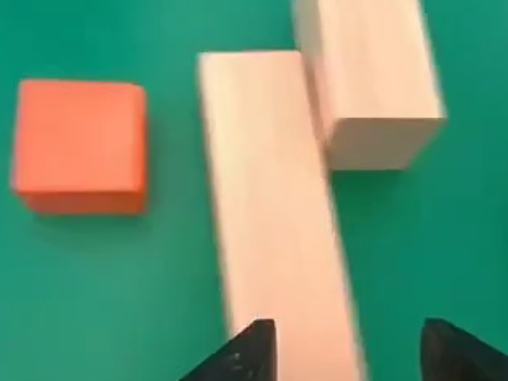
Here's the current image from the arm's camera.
Is the small notched red plastic block located at [82, 133]'s center x pixel coordinate greater than the long tan block located at [281, 257]'s?
A. yes B. no
B
In a pixel editor, which arrow, right or left, would you hold to drag a marker placed on the long tan block located at [281, 257] over to the small notched red plastic block located at [82, 133]?
A. right B. left
B
If the items were listed from top to bottom as they appear in the image, would the small notched red plastic block located at [82, 133] come before the long tan block located at [281, 257]?
A. no B. yes
B
